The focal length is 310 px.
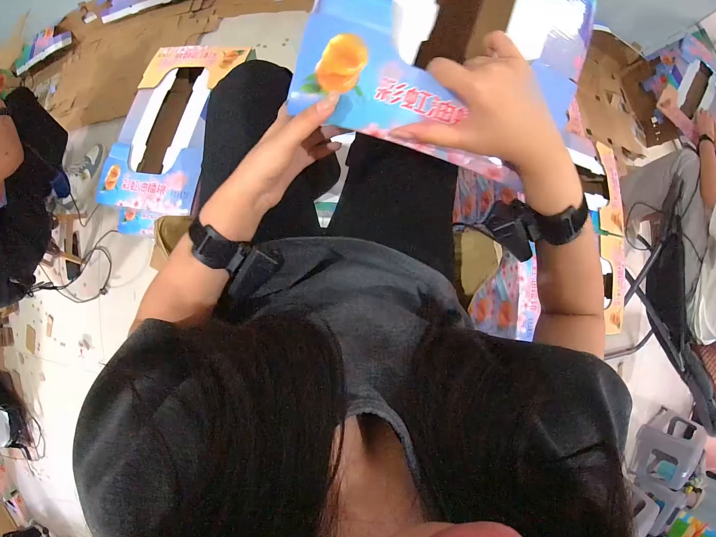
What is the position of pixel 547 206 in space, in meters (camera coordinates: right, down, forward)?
(0.163, -0.054, 0.226)

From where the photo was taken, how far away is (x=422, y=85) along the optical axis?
0.218 m

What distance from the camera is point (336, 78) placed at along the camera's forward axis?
21.6cm

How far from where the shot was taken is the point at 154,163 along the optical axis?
48.3 centimetres

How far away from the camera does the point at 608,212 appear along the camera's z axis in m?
0.584

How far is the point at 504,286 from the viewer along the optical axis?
597 millimetres

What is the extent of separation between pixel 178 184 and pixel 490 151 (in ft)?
1.653

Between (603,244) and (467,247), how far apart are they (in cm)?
42.0

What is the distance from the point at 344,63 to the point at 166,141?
1.521ft

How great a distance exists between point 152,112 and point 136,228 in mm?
265

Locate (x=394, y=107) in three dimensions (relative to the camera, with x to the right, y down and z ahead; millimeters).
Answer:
(32, -134, 234)

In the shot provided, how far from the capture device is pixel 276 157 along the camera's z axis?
25.2 centimetres

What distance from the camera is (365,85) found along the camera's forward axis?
222 millimetres

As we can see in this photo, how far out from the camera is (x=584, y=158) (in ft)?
1.848

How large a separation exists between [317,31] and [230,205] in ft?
0.563

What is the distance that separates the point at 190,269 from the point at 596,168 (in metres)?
0.875

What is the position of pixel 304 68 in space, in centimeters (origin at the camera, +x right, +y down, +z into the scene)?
(-4.1, -16.2, 21.1)

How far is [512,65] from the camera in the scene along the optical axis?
176 millimetres
